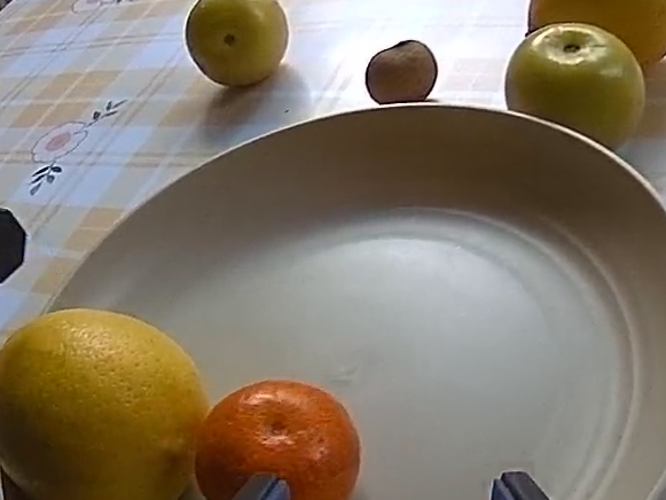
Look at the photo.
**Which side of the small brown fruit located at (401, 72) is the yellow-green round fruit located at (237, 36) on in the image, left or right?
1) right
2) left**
2) left

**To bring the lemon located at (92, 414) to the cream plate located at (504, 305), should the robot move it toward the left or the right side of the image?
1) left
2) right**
2) right

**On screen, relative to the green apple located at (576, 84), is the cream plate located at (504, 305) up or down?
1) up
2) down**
2) down

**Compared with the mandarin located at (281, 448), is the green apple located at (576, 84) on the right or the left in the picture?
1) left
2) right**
2) right

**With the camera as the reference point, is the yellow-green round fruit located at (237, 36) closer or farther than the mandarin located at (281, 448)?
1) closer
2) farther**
2) farther

